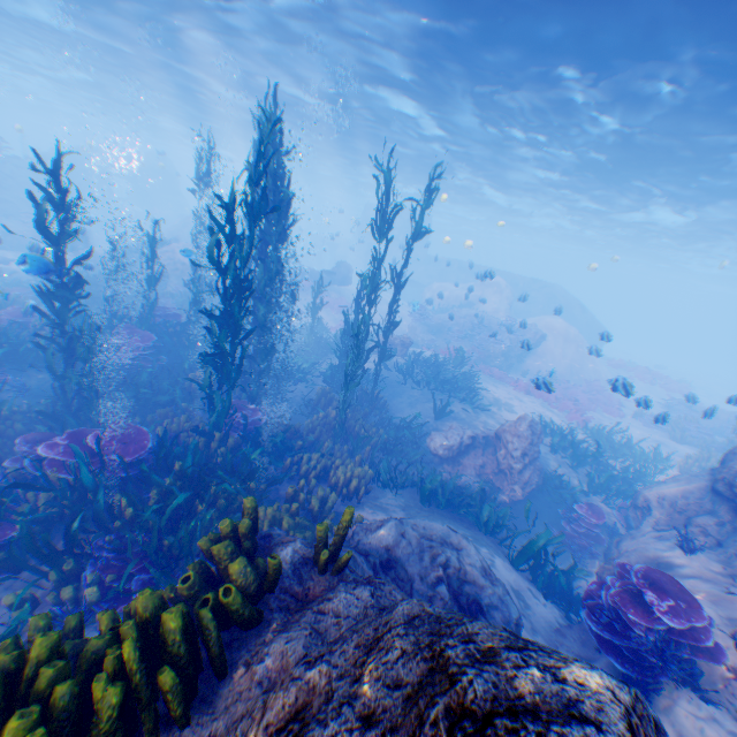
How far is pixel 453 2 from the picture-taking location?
10.4 meters

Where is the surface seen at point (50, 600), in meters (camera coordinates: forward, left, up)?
(5.24, 4.53, -3.30)

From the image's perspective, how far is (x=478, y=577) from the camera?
5.54 meters

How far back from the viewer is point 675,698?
4.70 m

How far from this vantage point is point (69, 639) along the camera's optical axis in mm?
2926

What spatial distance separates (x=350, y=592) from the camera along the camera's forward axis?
125 inches

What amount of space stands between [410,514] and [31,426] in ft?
30.6

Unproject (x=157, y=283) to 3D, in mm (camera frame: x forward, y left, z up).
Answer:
(11859, 6801, 2724)

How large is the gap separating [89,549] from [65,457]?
5.91 feet

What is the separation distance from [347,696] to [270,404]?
1091cm

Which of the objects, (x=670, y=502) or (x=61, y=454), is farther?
(x=670, y=502)

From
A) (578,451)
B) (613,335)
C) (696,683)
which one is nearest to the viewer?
(696,683)

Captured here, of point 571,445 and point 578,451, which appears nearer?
point 571,445

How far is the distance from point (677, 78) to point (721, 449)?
15.9 m

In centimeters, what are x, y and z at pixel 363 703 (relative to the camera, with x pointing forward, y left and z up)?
(153, 2, -139)

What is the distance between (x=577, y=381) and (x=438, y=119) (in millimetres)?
18302

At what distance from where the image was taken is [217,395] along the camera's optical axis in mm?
8102

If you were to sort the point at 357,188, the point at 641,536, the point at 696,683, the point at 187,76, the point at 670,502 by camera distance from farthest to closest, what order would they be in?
1. the point at 357,188
2. the point at 187,76
3. the point at 670,502
4. the point at 641,536
5. the point at 696,683

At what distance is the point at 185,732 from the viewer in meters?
2.28

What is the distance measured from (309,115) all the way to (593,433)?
2477 cm

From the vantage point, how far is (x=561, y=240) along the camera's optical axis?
52.0m

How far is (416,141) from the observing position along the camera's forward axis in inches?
929

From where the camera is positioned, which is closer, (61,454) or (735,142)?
(61,454)
